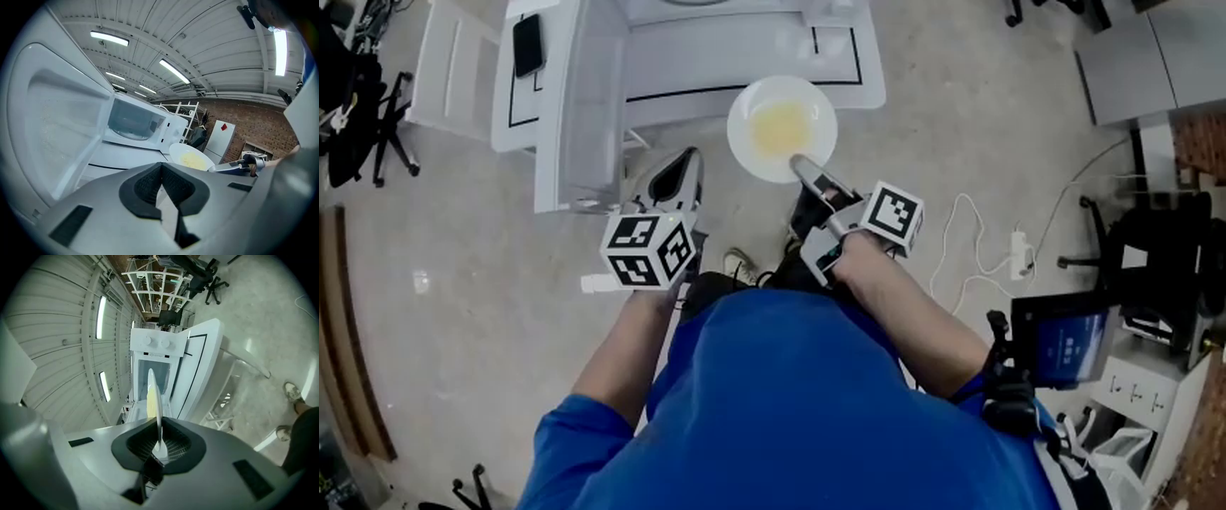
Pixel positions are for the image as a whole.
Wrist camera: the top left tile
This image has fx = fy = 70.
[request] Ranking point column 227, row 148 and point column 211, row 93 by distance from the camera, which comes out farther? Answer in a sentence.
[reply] Given point column 227, row 148 and point column 211, row 93, the farther one from the lens is point column 211, row 93.
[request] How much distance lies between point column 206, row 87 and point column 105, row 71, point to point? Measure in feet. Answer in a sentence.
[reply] Measured in 3D, the distance from point column 206, row 87 to point column 105, row 71 is 17.3 feet.
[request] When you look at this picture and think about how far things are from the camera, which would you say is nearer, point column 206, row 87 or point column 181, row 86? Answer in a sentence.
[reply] Out of point column 206, row 87 and point column 181, row 86, closest to the camera is point column 206, row 87.
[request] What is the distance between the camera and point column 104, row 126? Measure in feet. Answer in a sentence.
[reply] Relative to the camera, point column 104, row 126 sits at a depth of 0.9 feet.
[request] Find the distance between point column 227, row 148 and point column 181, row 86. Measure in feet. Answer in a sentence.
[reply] The 3D distance between point column 227, row 148 and point column 181, row 86 comes to 9.5 feet.
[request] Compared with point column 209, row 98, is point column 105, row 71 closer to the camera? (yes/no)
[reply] no
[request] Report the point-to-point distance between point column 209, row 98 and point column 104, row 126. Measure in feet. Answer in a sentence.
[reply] The 3D distance between point column 209, row 98 and point column 104, row 126 comes to 11.2 feet.
